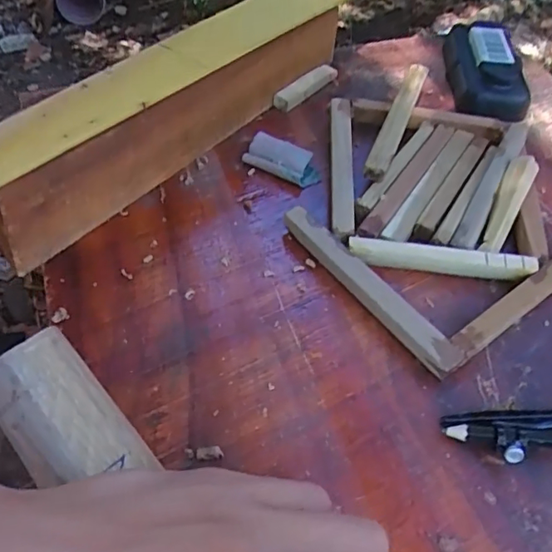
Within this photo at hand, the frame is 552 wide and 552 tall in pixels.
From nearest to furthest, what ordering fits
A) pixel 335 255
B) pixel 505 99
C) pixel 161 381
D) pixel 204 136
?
pixel 161 381 < pixel 335 255 < pixel 204 136 < pixel 505 99

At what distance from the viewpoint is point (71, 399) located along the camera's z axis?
0.751 feet

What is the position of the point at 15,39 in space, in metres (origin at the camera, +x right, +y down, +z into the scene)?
(-1.054, -0.957, 2.275)

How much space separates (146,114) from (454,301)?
192 mm

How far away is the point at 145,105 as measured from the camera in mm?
296

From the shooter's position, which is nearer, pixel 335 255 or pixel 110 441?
pixel 110 441

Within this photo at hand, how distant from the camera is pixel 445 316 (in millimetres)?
290

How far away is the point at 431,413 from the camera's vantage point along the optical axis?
25.7 centimetres

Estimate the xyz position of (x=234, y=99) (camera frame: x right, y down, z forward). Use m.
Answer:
(-0.027, -0.117, 0.371)

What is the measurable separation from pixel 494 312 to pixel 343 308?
75 mm

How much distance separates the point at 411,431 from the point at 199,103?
0.723 ft

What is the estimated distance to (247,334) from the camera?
278 mm

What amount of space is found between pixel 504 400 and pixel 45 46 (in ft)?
7.750

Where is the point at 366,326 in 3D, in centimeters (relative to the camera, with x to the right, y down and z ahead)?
(4.6, 2.6, 28.7)

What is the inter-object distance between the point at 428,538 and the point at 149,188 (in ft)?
0.777

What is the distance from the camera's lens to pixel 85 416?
22.4 centimetres

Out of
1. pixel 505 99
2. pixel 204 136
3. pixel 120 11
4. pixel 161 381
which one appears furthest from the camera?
pixel 120 11

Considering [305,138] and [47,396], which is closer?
[47,396]

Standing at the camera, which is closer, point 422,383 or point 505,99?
point 422,383

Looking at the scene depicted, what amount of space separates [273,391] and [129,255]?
0.368 ft

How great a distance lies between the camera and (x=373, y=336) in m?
0.284

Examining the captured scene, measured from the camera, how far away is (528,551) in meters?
0.221

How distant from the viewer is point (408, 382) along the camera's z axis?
0.266m
